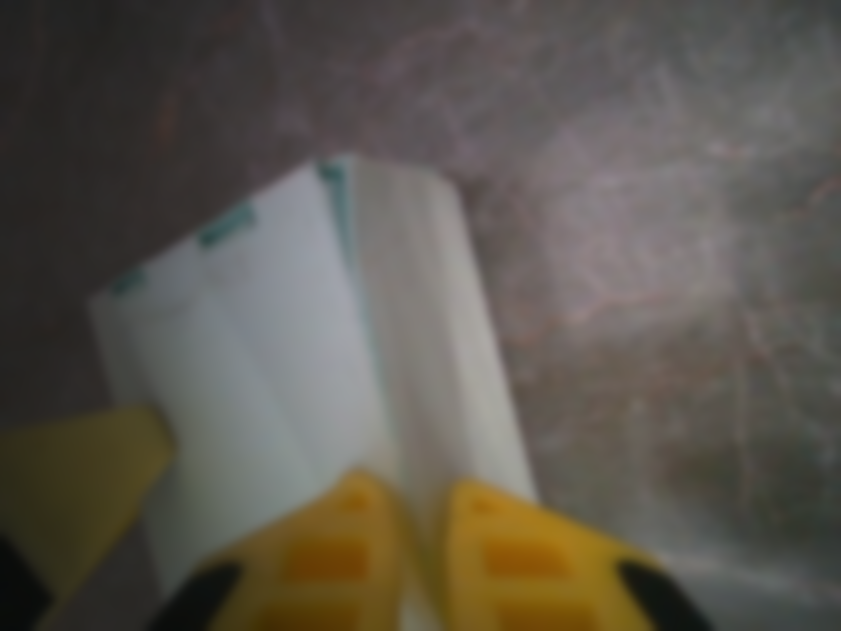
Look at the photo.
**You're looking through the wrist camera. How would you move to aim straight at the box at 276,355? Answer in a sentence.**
To center the box at 276,355 on the tool axis, the gripper moves 0.029 metres to the left and 0.022 metres up.

